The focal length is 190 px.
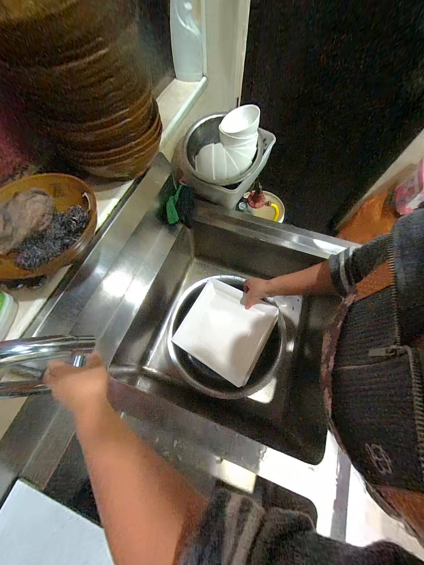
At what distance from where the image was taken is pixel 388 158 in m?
0.967

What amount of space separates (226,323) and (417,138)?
119.3cm

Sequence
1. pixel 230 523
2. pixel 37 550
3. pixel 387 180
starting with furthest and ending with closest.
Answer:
pixel 387 180
pixel 37 550
pixel 230 523

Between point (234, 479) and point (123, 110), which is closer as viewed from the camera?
point (123, 110)

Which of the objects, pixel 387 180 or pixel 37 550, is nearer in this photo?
pixel 37 550

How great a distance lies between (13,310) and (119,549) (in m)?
0.399

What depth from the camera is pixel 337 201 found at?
3.886 feet

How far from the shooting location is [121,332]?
54.8cm

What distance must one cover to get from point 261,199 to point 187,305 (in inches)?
20.22

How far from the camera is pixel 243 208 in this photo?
2.566 ft

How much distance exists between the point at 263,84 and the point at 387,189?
35.57 inches

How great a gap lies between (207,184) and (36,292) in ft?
1.652

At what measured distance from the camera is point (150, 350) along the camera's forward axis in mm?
704

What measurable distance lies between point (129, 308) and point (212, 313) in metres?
0.254

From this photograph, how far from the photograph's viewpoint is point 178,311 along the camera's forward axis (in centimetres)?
68.5

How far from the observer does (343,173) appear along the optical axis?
39.32 inches

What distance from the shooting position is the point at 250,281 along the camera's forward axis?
21.21 inches

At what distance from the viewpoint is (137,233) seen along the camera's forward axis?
0.590 meters

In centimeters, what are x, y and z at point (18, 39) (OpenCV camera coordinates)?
(-25.1, -31.5, 25.2)

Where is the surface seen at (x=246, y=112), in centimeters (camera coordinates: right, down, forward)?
(10.3, -50.6, 58.0)

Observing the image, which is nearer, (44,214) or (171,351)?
(44,214)

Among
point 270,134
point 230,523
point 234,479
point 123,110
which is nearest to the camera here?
point 230,523

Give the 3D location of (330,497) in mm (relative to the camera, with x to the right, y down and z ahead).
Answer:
(226, 411, 372)
